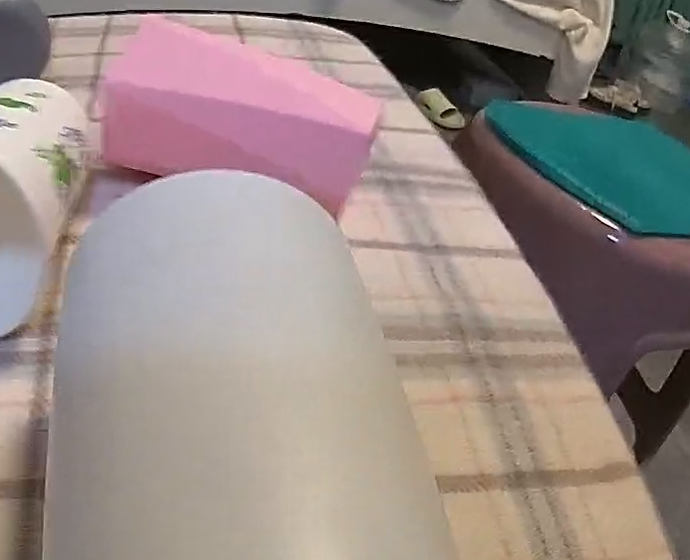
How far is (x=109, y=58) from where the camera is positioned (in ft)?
1.16

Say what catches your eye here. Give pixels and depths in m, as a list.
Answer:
- pink faceted cup [236,114]: 0.212 m
- large plain white cup [236,458]: 0.081 m

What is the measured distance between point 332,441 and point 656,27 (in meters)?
2.94

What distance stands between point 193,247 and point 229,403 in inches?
1.39

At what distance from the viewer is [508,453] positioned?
17.6cm

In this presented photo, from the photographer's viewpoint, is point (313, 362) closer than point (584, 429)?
Yes

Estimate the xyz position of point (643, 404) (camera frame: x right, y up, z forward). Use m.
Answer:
(0.406, -0.144, 0.746)

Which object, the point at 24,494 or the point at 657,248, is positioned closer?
the point at 24,494

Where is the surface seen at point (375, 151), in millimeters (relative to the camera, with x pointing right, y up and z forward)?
(16, 65, 303)

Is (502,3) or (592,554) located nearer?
(592,554)

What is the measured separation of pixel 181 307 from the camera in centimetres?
10.1

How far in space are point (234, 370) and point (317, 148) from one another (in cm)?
14.0

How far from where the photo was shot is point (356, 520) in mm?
79

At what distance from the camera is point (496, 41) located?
1.49m

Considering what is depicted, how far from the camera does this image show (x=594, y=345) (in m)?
0.46

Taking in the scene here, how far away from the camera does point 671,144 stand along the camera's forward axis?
0.60 meters

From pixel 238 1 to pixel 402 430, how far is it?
1.38 metres

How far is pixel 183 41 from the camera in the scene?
213 millimetres
